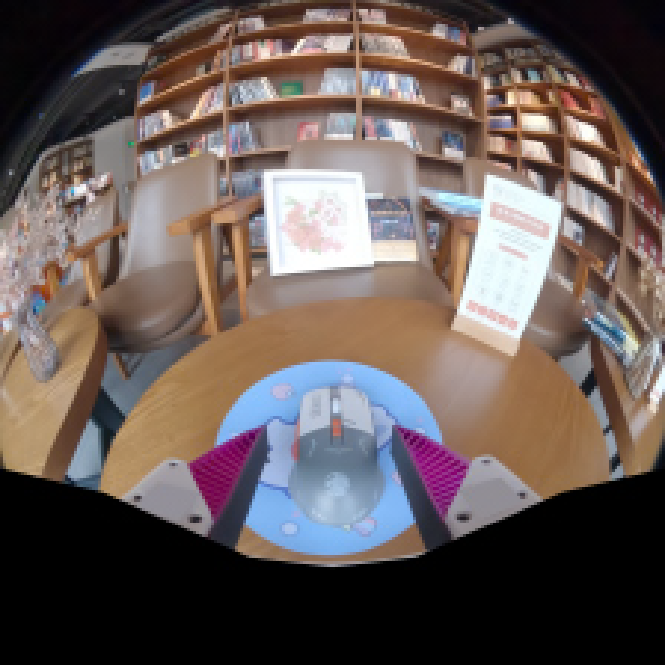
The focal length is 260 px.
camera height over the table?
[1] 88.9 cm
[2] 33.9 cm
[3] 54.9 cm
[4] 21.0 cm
4

